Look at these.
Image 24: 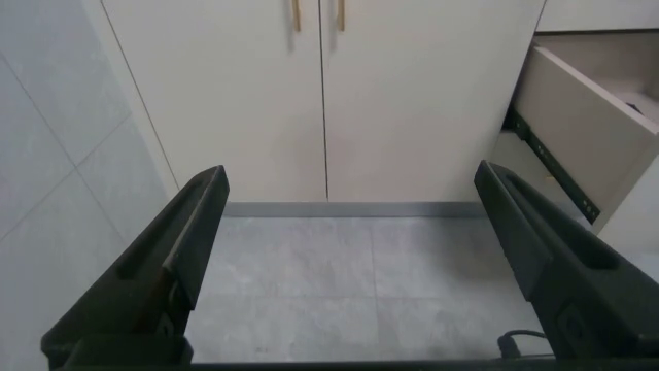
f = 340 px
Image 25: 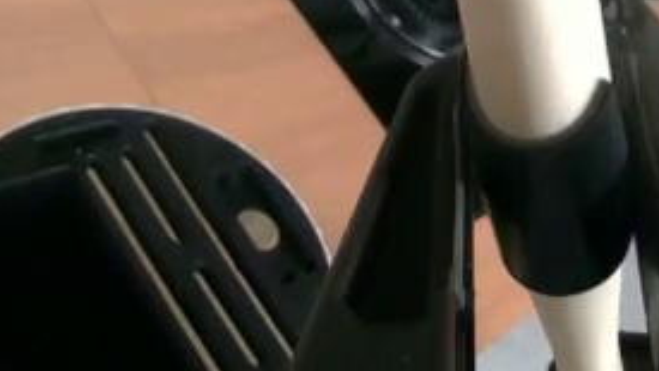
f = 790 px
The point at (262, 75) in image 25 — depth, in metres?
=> I'd say 0.681 m.
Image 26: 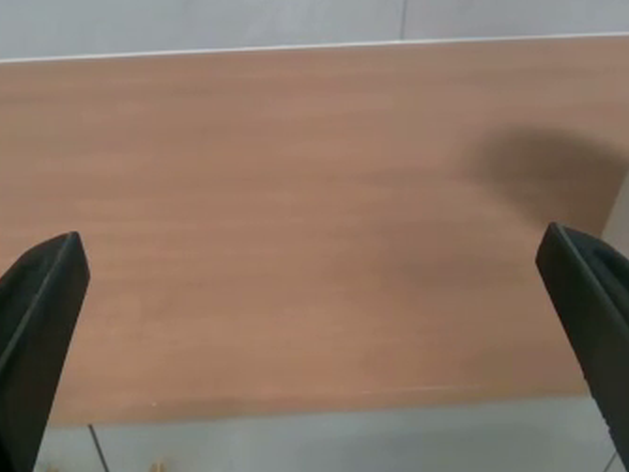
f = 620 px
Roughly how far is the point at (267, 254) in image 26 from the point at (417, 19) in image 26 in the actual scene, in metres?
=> Around 0.517 m.
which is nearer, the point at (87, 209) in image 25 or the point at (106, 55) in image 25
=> The point at (87, 209) in image 25 is nearer.
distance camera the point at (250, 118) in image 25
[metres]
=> It's 0.649 m away.
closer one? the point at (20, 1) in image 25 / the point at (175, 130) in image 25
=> The point at (175, 130) in image 25, I think.
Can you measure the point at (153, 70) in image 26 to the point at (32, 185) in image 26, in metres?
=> Estimated: 0.288 m.
